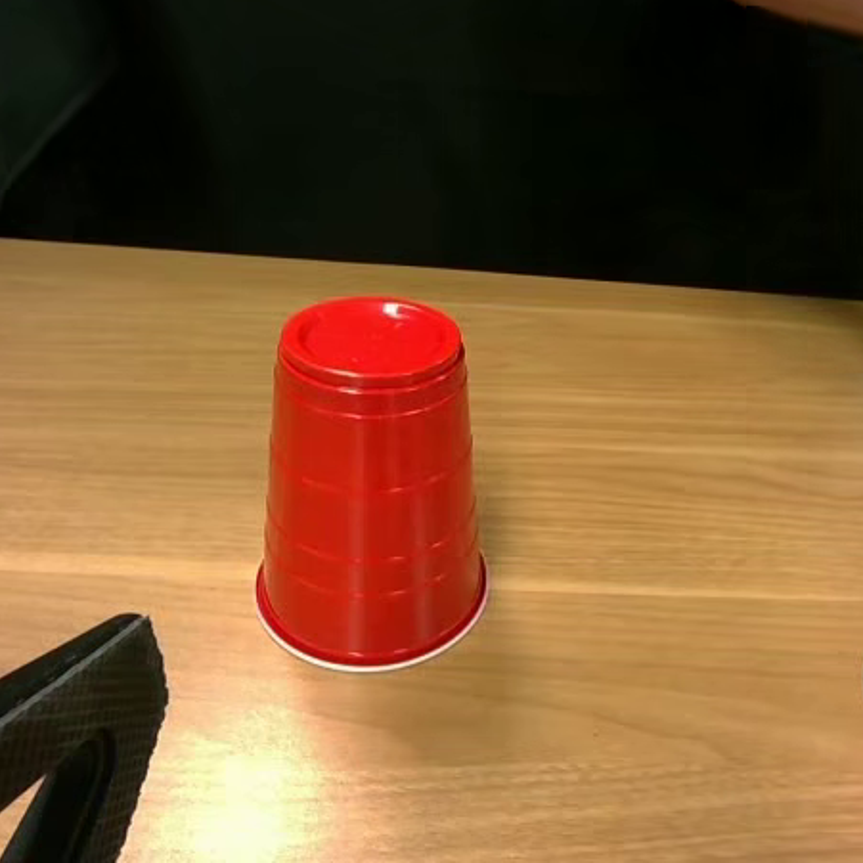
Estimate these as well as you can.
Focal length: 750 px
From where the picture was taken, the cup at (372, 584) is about 264 millimeters away.
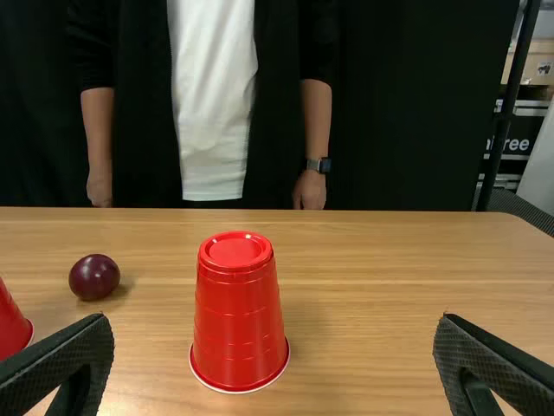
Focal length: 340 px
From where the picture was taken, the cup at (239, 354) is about 278 millimeters away.
